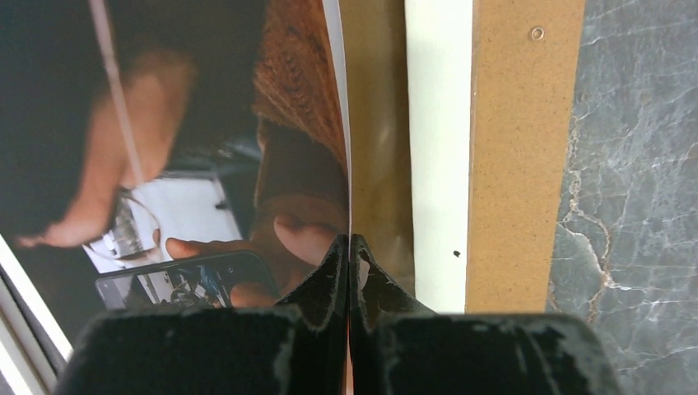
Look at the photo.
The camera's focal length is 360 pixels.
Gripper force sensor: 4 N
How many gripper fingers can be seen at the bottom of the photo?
There are two gripper fingers.
Depth reading at the phone at column 196, row 281? Roughly is fine.
20 cm.
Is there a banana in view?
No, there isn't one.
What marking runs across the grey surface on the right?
Irregular, pale crack-like veins
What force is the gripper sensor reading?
The gripper force sensor reads 4 N.
What's the distance from my viewpoint to the point at column 616, row 319? Roughly is fine.
16 cm.
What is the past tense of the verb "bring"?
Brought
